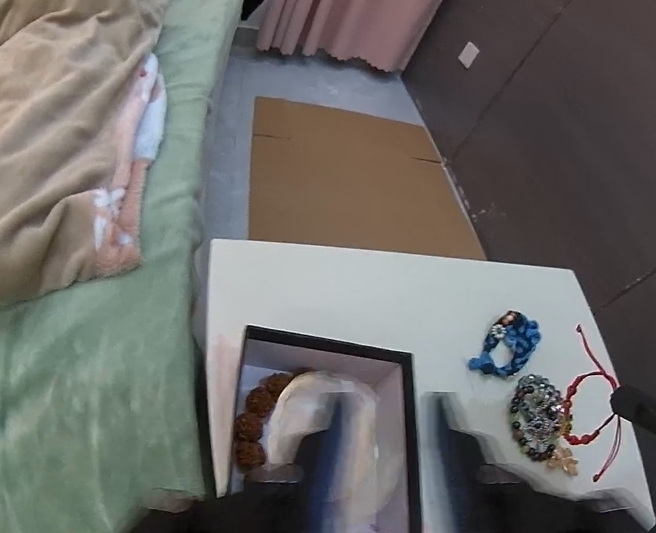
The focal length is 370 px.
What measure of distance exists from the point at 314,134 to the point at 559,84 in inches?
30.56

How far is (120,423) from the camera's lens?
0.662ft

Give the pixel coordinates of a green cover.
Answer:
[52, 401]

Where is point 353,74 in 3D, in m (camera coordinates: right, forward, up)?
(0.086, 1.547, 0.889)

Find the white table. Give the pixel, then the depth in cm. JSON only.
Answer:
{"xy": [383, 292], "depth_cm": 32.0}

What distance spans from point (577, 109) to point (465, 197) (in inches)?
20.14

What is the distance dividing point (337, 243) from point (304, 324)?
66.7 centimetres

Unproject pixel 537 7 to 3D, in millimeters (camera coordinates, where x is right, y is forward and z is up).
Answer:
(604, 825, 856)

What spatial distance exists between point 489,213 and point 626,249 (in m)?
0.487

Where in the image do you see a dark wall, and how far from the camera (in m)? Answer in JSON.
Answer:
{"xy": [654, 100], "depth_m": 0.518}

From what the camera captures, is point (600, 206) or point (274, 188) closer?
point (600, 206)

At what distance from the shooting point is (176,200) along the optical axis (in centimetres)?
32.8

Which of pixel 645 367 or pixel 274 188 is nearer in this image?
pixel 645 367

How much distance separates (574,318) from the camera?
0.374 metres

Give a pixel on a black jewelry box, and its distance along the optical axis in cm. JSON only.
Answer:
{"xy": [413, 431], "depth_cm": 20.0}

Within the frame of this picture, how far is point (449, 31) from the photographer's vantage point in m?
1.277

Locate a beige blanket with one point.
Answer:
[21, 130]

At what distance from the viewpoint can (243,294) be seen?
11.06 inches

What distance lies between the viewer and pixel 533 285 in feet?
1.262

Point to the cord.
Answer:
(588, 395)

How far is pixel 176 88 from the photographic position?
425 millimetres

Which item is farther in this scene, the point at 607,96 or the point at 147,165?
the point at 607,96

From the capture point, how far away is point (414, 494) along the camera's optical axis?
0.577 feet
